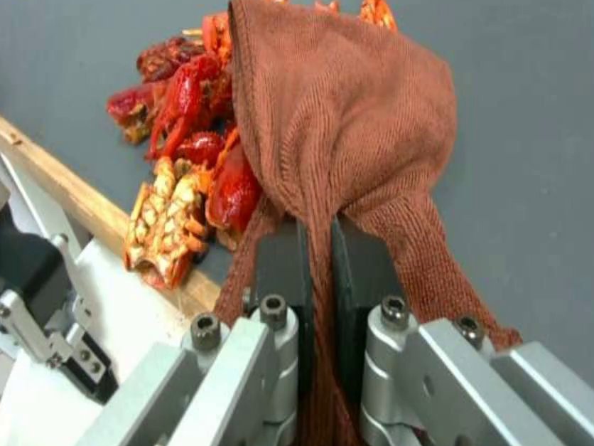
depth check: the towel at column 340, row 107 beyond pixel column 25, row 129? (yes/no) no
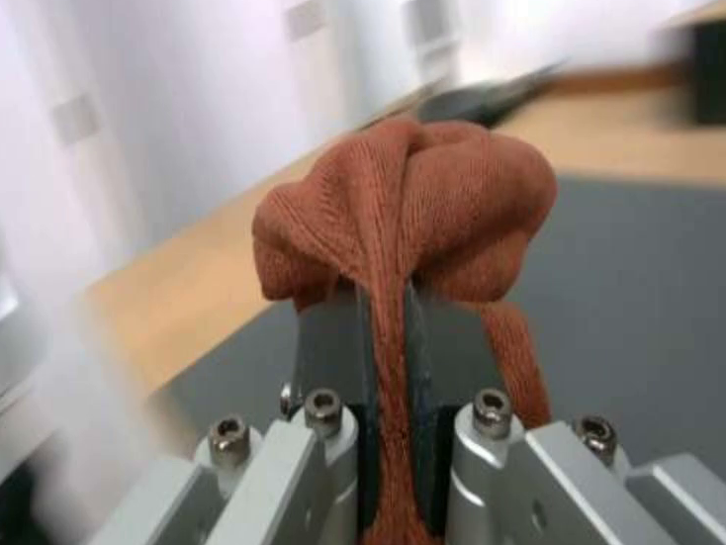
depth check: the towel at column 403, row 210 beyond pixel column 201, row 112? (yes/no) no
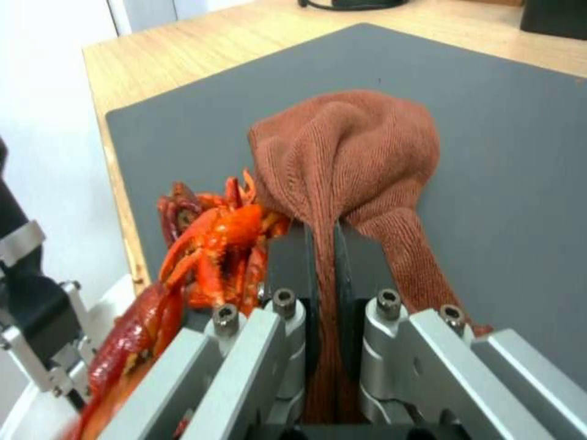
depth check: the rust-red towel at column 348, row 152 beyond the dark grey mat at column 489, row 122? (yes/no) no
